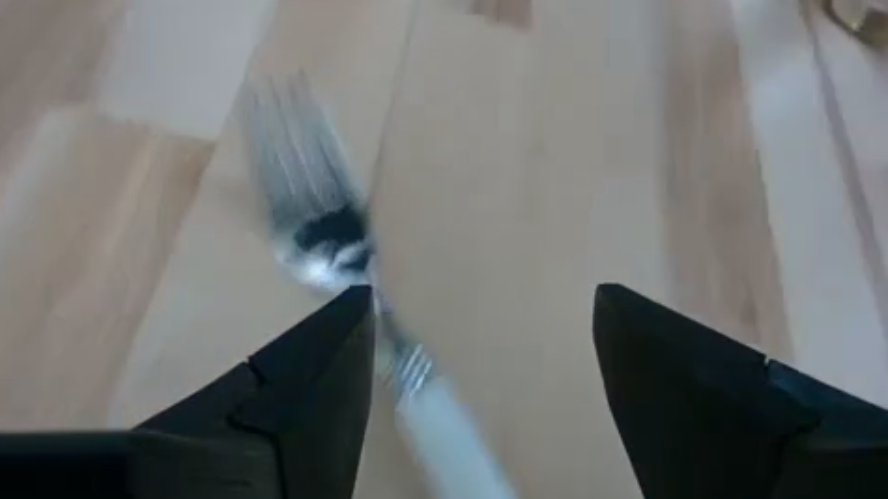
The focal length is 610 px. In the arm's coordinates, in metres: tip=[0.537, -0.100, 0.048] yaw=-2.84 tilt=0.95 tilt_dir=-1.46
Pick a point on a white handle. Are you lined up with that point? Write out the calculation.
White handle: pixel (472, 488)
Going straight down, the gripper lands at: (422, 387)
Offset right in the image ≈ 0.013 m
Offset up in the image ≈ -0.023 m
Image right, in the arm's axes = (cos(yaw), sin(yaw)) = (cos(-2.84), sin(-2.84)) = (-0.955, -0.297)
Image up, in the arm's axes = (-sin(yaw), cos(yaw)) = (0.297, -0.955)
Move = offset right * image right + offset up * image up = 0.013 * (-0.955, -0.297) + (-0.023) * (0.297, -0.955) = (-0.019, 0.018) m
New position = tip + move = (0.537, -0.100) + (-0.019, 0.018) = (0.518, -0.082) m
Distance to move = sqrt((-0.019)^2 + 0.018^2) = 0.026 m
Lined up (within 0.02 m)? 0.026 >= 0.02, so no
